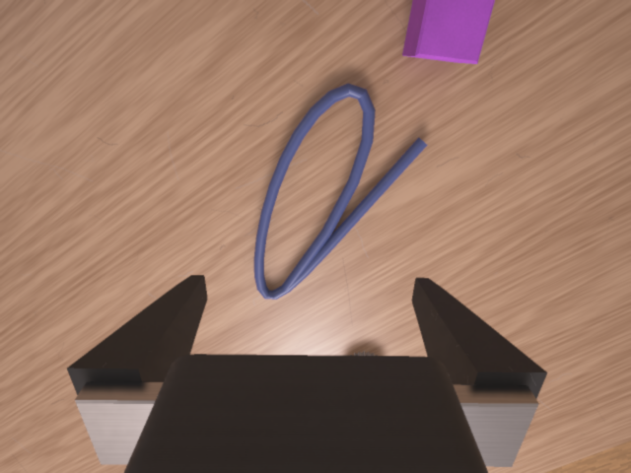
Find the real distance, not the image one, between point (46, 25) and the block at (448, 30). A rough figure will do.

190 millimeters

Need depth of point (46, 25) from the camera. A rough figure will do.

184 millimeters

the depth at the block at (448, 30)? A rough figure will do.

162 millimeters

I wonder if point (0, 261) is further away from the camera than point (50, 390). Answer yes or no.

No

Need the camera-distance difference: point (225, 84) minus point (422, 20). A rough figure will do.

36 millimeters

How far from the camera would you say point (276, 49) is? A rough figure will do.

190 millimeters

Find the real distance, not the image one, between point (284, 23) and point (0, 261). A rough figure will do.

230 millimeters

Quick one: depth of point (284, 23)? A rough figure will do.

185 millimeters

